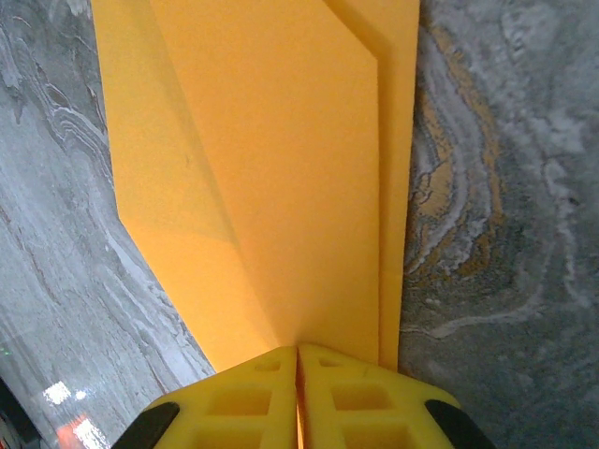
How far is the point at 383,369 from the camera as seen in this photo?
0.248ft

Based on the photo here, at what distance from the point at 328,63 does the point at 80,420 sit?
9.81 inches

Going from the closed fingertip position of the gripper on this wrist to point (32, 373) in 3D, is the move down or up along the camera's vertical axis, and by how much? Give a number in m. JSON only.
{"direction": "down", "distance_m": 0.068}

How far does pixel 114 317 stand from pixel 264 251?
0.10m

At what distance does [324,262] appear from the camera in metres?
0.08

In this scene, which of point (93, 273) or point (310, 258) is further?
point (93, 273)

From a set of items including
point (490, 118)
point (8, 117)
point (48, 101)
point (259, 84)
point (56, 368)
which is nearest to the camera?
point (490, 118)

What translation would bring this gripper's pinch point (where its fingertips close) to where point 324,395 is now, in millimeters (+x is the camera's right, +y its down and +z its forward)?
(3, -5, -28)

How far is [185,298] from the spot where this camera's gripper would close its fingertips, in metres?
0.05

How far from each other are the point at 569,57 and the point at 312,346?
0.240 feet

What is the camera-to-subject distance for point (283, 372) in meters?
0.07

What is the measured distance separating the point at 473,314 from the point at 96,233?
134mm

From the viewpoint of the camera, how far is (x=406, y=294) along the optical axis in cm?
7.2

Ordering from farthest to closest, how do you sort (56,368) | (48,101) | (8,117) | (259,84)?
(56,368) > (8,117) > (48,101) > (259,84)

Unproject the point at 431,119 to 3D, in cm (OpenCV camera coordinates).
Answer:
(2.2, -1.8, 6.1)

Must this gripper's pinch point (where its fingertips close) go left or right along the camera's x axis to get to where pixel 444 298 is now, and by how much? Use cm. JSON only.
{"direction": "right", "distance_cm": 2.6}

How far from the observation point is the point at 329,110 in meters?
0.07

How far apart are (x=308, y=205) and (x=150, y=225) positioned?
6.5cm

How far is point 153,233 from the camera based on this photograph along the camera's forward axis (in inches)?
4.65

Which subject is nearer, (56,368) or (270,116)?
(270,116)

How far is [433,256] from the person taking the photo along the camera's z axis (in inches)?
2.64

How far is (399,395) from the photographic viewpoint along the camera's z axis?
0.07 metres

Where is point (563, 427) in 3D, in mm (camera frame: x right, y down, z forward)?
(45, 34, 62)

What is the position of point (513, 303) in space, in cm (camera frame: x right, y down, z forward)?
(3.6, 1.3, 6.1)

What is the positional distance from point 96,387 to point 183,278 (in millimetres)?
119

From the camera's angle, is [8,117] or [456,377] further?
[8,117]

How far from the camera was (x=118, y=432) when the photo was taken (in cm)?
18.5
